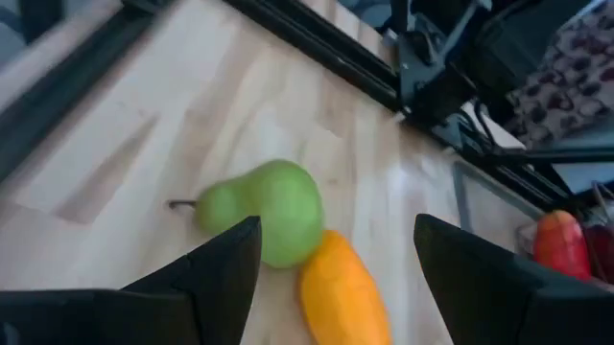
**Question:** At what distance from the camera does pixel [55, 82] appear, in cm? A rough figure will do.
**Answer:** 21 centimeters.

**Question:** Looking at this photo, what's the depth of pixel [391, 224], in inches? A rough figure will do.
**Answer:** About 13 inches from the camera.

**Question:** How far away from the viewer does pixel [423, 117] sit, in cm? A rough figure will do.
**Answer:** 45 centimeters, roughly.

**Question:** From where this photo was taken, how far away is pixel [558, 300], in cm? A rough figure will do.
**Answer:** Estimated at 5 centimeters.

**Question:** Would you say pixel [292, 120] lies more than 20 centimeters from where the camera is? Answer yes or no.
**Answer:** Yes

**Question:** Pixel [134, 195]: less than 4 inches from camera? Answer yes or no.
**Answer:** No

